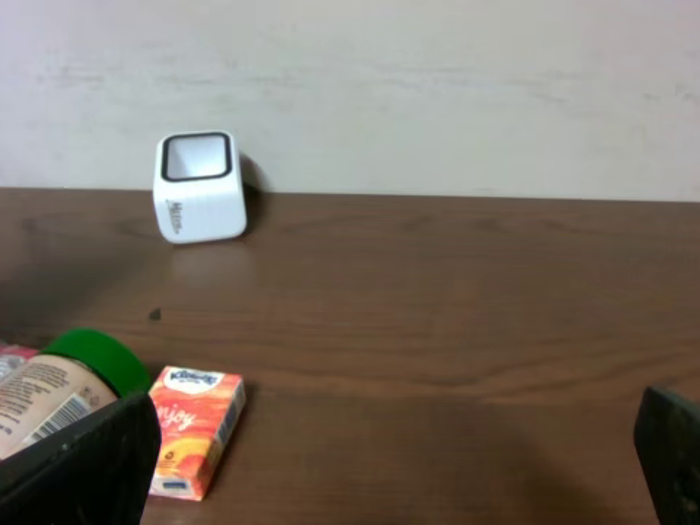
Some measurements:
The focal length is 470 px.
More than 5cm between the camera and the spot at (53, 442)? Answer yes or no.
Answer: Yes
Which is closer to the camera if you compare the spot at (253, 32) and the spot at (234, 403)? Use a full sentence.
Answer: Between the spot at (234, 403) and the spot at (253, 32), the nearer to the camera turns out to be the spot at (234, 403).
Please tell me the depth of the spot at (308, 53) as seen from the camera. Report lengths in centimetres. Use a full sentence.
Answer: In camera coordinates, the spot at (308, 53) has a depth of 53.3cm.
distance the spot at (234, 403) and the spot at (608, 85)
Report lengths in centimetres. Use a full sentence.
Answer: A string stretched from the spot at (234, 403) to the spot at (608, 85) would measure 50.0cm.
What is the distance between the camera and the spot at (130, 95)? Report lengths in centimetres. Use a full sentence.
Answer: The spot at (130, 95) lies at roughly 58.8cm from the camera.
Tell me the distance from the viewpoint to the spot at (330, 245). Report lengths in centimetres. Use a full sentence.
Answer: The spot at (330, 245) lies at roughly 49.7cm from the camera.
